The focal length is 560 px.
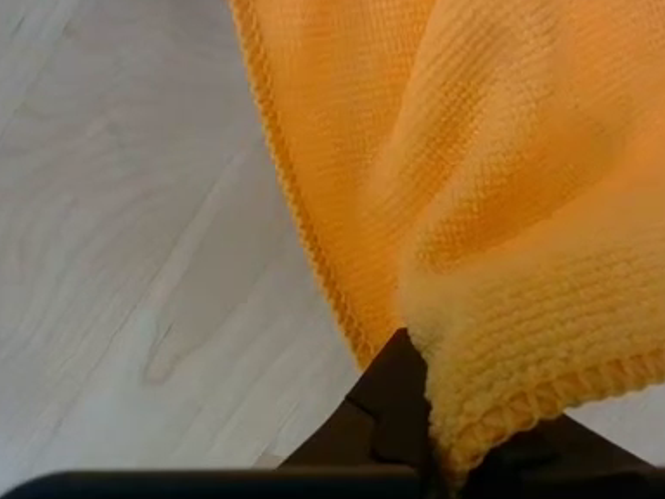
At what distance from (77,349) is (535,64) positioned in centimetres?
12.1

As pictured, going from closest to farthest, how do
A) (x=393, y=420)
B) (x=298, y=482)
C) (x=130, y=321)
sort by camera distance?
(x=298, y=482) → (x=393, y=420) → (x=130, y=321)

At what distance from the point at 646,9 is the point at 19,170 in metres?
0.138

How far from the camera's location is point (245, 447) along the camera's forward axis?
141 mm

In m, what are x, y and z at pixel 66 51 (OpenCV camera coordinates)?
(-0.057, -0.043, 0.125)

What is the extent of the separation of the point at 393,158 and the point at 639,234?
0.050 metres

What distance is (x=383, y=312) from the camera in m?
0.119

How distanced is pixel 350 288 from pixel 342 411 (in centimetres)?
5.1

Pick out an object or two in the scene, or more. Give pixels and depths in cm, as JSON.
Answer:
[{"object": "orange towel", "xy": [499, 397], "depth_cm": 7.1}]

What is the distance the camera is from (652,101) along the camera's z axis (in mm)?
105

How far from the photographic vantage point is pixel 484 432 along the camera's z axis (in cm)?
6.5

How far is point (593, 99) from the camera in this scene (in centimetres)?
10.5

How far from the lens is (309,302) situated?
0.133 meters

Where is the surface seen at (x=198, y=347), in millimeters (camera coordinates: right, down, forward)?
(-32, 24, 136)

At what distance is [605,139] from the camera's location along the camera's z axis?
0.104 m

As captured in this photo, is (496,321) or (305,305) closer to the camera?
(496,321)

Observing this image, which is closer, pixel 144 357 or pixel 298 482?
pixel 298 482

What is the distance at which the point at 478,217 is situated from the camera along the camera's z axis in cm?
10.2
